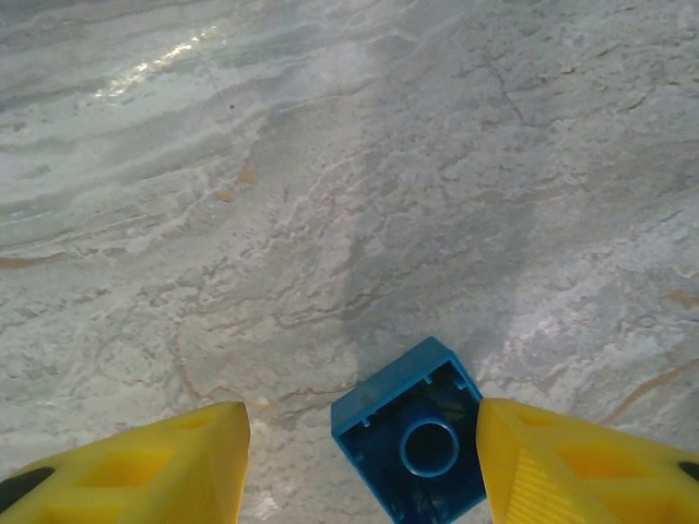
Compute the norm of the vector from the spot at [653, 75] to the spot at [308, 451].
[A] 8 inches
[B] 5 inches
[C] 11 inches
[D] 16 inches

[B]

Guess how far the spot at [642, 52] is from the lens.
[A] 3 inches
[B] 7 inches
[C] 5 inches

[C]

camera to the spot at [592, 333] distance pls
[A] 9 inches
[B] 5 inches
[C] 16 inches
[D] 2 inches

[B]

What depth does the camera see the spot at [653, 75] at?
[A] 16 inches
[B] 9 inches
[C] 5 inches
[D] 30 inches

[C]

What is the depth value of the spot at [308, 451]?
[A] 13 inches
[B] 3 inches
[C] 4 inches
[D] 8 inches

[C]

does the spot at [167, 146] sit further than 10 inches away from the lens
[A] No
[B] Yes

[A]

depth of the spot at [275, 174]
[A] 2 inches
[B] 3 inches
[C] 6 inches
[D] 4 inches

[D]

